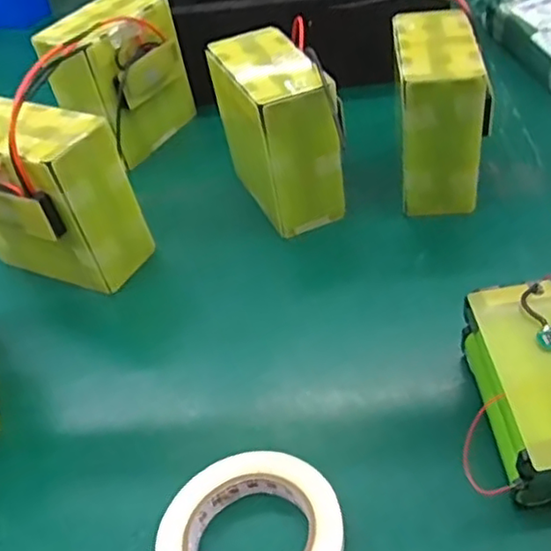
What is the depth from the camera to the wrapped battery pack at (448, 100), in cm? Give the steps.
Edges: (439, 10), (451, 214)
Real size across the view ~ 20.5 cm
Apparent size = sqrt((451 - 439)**2 + (214 - 10)**2) = 204 px
Focal length ~ 640 px
Depth = focal length * real size / apparent size = 640 * 20.5 / 204 = 64.3 cm
